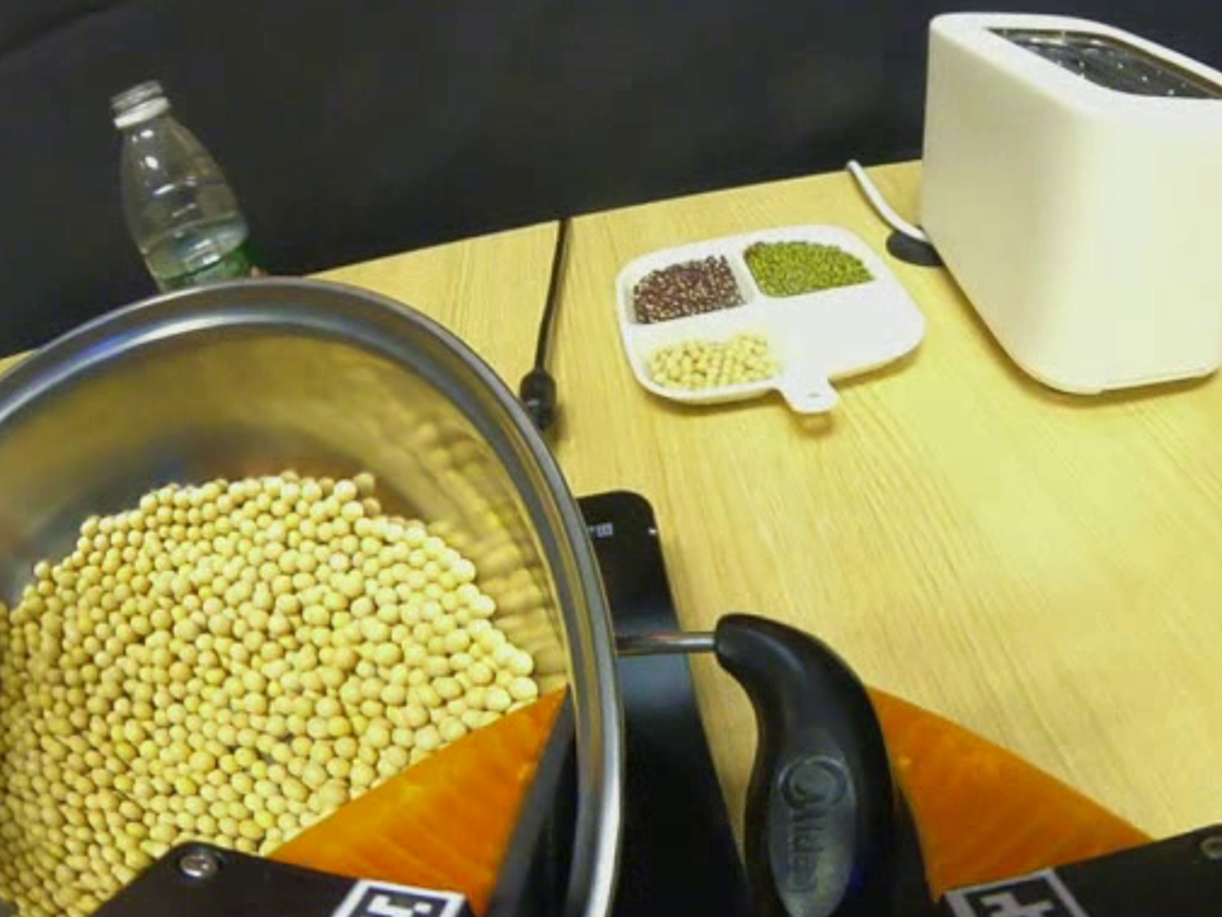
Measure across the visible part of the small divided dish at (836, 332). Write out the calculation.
Physical span ≈ 14.9 cm
Edge pixels: (625, 347), (914, 302)
Span in the image = √((914 - 625)² + (347 - 302)²) = 292 px
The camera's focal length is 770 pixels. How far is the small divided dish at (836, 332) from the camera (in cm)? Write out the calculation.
Depth = focal length · physical span / span in the image = 770 · 14.9 / 292 = 39.3 cm
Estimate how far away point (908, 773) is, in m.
0.10
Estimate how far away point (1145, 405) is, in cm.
30.6
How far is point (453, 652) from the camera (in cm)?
17.0
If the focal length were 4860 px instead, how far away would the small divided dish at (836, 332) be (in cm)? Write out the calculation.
Depth = focal length · physical span / span in the image = 4860 · 14.9 / 292 = 248.0 cm
